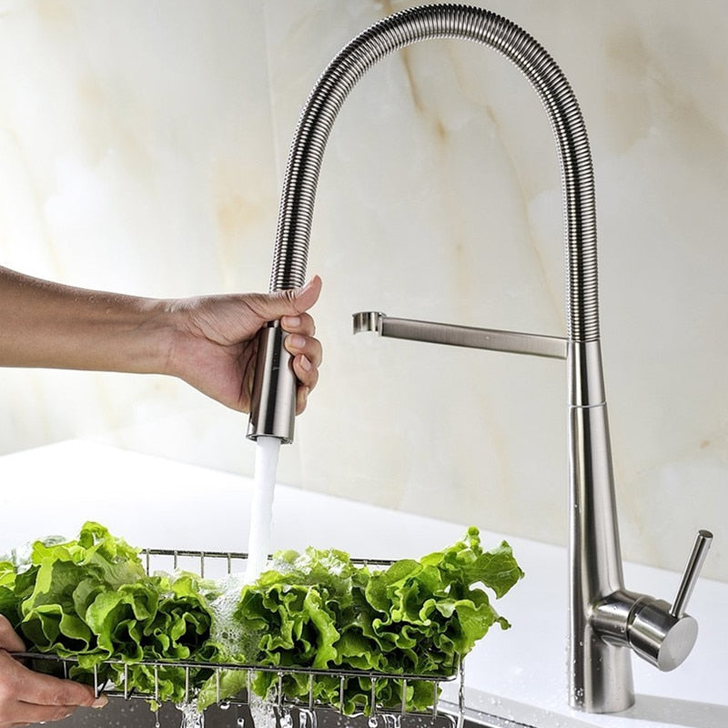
the green lettuce near (x=369, y=621) longest visible dimension: 23 cm
range the green lettuce near (x=369, y=621) to the wire basket near (x=217, y=669): 12 cm
